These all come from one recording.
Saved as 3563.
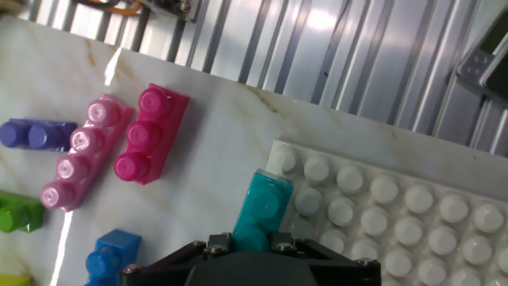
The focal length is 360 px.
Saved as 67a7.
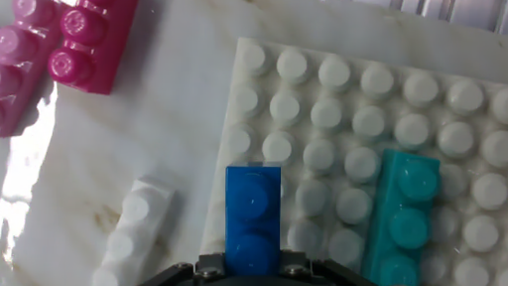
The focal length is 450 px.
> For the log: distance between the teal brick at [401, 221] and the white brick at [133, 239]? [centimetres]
About 20 cm apart.
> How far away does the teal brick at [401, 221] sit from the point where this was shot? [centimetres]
Roughly 30 cm.
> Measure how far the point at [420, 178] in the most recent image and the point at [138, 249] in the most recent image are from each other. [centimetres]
Around 22 cm.
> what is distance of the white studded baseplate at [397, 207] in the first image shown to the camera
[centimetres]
Roughly 33 cm from the viewpoint.
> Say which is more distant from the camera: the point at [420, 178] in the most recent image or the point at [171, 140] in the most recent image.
My answer is the point at [171, 140] in the most recent image.
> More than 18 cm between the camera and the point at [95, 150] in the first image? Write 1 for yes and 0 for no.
1
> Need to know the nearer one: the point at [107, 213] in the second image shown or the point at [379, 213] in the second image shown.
The closer one is the point at [379, 213] in the second image shown.
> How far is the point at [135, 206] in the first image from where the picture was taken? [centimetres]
Around 39 cm.
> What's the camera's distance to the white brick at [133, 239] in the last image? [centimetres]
35 cm.
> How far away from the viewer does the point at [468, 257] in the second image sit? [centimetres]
The depth is 34 cm.
